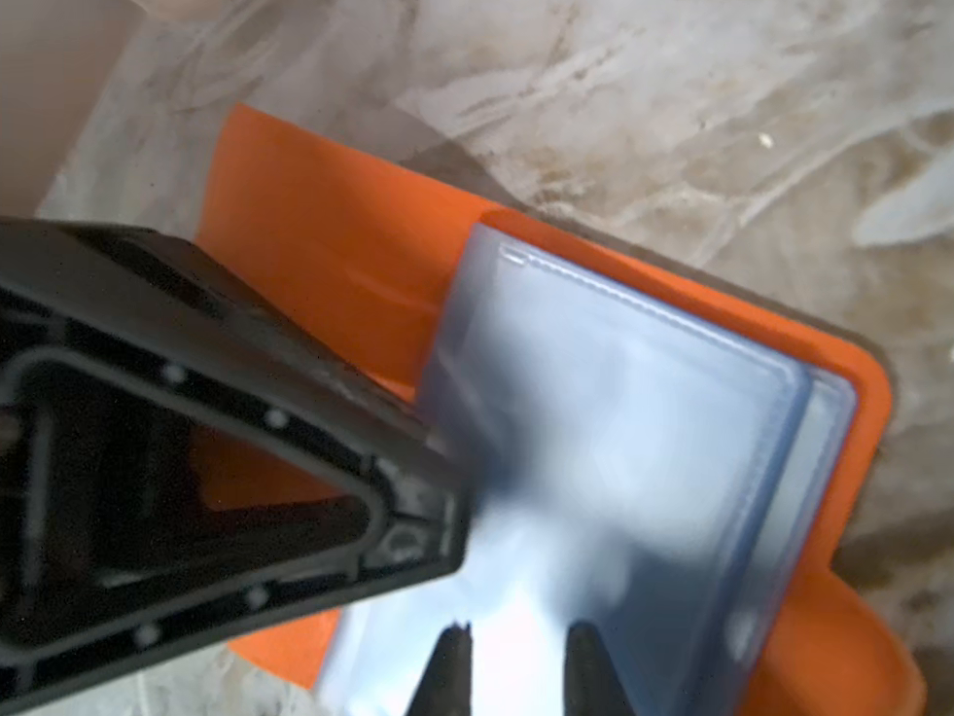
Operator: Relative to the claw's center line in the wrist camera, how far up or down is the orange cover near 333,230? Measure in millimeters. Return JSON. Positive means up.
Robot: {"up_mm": 35}
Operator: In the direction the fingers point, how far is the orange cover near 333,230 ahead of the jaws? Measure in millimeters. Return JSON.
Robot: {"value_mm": 69}
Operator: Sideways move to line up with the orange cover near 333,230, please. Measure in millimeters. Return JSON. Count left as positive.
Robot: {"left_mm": 38}
